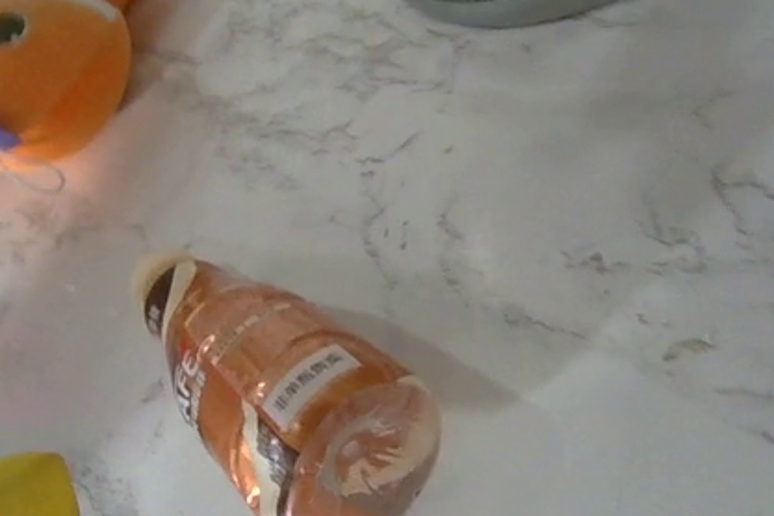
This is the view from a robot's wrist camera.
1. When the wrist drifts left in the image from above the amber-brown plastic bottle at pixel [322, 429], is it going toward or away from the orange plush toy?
toward
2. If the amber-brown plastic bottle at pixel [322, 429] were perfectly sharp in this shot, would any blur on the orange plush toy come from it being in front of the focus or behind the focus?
behind the focus
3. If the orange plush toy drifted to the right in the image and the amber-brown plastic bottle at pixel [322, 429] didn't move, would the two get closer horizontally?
yes
